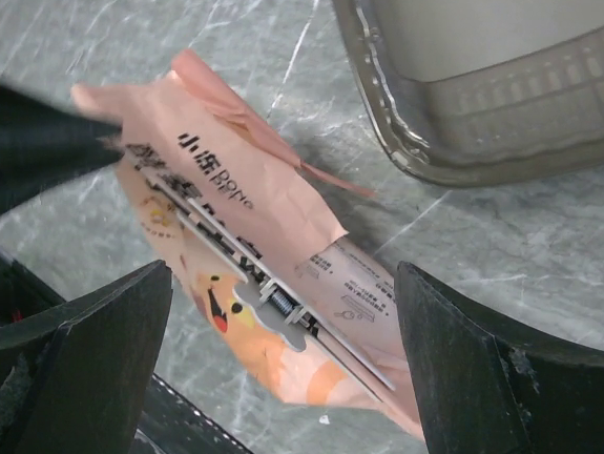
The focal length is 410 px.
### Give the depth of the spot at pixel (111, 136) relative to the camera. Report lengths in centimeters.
about 20.5 centimeters

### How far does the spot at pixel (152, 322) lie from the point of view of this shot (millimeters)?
about 131 millimeters

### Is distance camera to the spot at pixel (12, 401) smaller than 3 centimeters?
no

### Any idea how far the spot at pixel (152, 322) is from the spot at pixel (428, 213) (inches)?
about 10.1 inches

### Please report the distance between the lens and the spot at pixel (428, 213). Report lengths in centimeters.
about 33.6 centimeters

